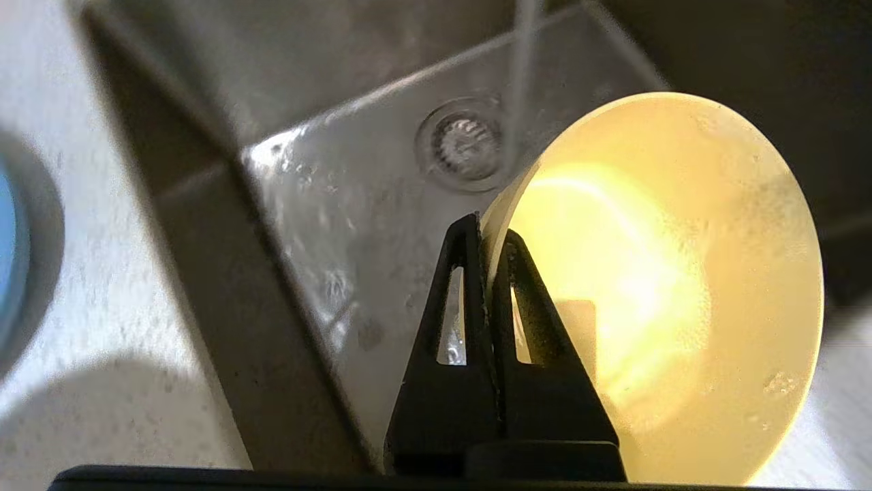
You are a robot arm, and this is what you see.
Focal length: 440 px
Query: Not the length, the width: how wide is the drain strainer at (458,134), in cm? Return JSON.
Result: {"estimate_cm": 8.2}
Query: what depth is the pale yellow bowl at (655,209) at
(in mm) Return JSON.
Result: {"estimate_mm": 161}
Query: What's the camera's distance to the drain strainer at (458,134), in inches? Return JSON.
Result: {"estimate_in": 16.8}
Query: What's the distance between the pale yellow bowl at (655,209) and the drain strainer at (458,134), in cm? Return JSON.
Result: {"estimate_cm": 28.9}
